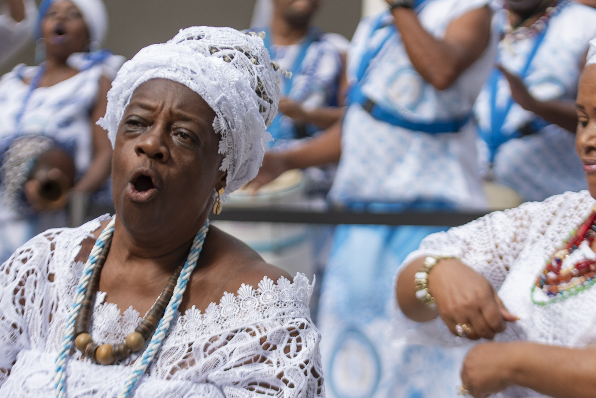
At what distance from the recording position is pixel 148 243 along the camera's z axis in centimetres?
249

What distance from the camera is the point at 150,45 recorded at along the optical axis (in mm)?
2654

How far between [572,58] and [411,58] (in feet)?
2.24

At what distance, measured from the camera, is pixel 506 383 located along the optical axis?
2.56 metres

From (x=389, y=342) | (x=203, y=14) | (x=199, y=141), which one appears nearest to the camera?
(x=199, y=141)

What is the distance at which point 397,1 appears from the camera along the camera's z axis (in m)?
5.17

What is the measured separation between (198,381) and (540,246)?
2.82ft

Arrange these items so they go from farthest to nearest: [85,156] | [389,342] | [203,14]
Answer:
[203,14]
[85,156]
[389,342]

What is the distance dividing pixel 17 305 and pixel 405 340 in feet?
2.91

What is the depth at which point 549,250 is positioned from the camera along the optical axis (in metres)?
2.83

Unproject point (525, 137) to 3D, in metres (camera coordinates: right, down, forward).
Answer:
(0.87, -0.23, 5.37)

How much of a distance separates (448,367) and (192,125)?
2.52 m

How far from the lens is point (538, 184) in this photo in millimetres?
5330

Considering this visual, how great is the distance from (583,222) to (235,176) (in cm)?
73

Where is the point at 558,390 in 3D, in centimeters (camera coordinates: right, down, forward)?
(47, 34, 251)

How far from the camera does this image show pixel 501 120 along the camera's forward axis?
18.0 ft

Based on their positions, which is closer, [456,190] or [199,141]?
[199,141]

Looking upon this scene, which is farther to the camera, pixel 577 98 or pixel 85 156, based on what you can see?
pixel 85 156

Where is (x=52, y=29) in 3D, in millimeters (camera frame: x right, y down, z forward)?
(-1113, -766, 6542)

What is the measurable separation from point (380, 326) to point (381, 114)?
82 centimetres

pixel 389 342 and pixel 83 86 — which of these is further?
pixel 83 86

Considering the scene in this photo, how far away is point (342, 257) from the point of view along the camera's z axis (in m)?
4.96

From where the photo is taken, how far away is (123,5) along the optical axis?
41.6ft
